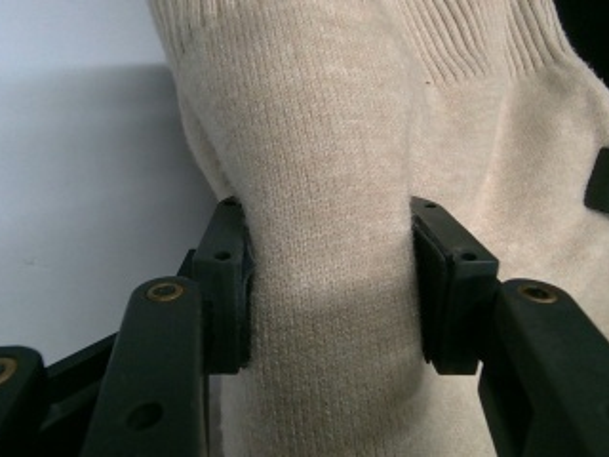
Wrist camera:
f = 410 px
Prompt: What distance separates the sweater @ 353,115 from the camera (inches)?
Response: Close to 3.5 inches.

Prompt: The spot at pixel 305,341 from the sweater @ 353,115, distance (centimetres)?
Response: Around 4.9 centimetres, point to point.

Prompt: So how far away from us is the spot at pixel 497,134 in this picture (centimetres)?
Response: It's 16.6 centimetres away.

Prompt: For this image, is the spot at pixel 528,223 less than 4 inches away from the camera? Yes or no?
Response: no

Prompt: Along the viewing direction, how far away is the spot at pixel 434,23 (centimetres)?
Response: I'd say 15.3 centimetres.

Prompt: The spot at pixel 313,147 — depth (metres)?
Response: About 0.087 metres from the camera.

